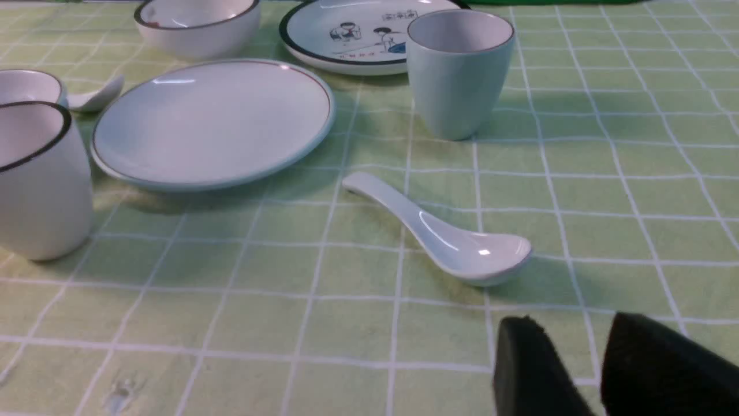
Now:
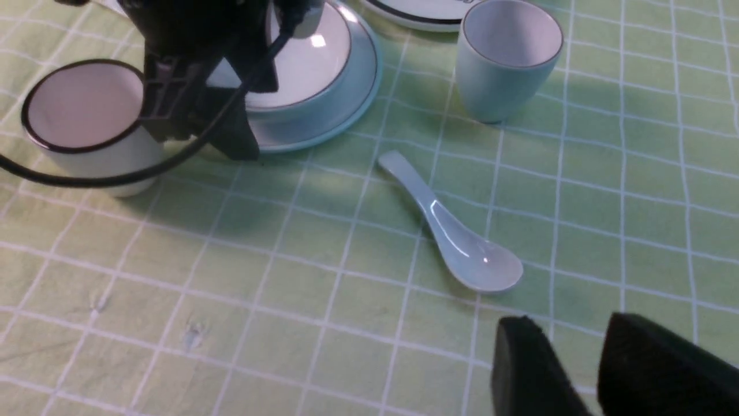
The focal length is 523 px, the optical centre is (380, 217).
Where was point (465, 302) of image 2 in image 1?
[472, 307]
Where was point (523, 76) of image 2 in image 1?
[481, 63]
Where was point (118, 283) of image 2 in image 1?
[27, 351]
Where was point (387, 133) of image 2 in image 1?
[350, 162]
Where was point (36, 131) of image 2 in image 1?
out of view
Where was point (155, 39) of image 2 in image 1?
moved
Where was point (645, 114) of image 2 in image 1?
[621, 110]
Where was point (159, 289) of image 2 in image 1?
[80, 351]
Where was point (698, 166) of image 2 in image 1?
[694, 143]
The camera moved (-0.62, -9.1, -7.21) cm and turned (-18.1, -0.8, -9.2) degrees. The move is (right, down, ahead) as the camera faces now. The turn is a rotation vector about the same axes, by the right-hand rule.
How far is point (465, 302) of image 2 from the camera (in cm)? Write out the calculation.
Match in image 1: (472, 307)
Lens distortion: small
Corrected for the turn = (472, 307) rotated by (18.1, 0.8, 9.2) degrees = (477, 155)
Disparity in y = 155 - 302 = -147 px
Pixels from centre = 155 - 217 = -62 px
Depth = (focal length × move down - pixels from centre × move ahead) / disparity = (523 × (-9.1) - (-62) × (-7.21)) / (-147) = (-4759.3 - 447.02) / (-147) = -5206.32 / (-147) = 35.4 cm
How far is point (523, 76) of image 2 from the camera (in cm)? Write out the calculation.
Match in image 1: (481, 63)
Lens distortion: small
Corrected for the turn = (481, 63) rotated by (18.1, 0.8, 9.2) degrees = (547, -119)
Disparity in y = -119 - 76 = -195 px
Pixels from centre = -119 - 217 = -336 px
Depth = (focal length × move down - pixels from centre × move ahead) / disparity = (523 × (-9.1) - (-336) × (-7.21)) / (-195) = (-4759.3 - 2422.56) / (-195) = -7181.86 / (-195) = 36.8 cm
